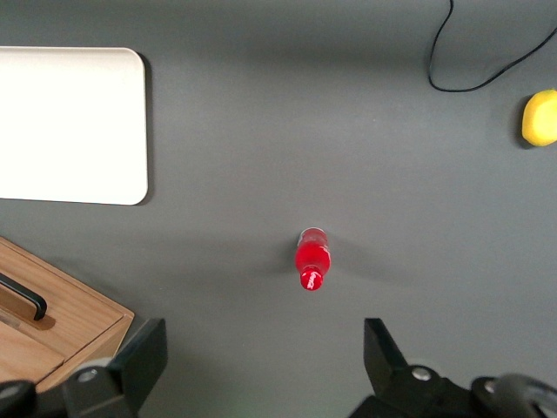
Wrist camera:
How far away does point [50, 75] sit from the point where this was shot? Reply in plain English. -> From the lens, point [50, 75] is about 0.591 m away.
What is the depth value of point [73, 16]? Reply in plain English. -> Seen from the camera, point [73, 16] lies at a depth of 0.571 m.
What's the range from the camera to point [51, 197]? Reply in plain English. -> Along the camera's viewing axis, point [51, 197] is 0.626 m out.
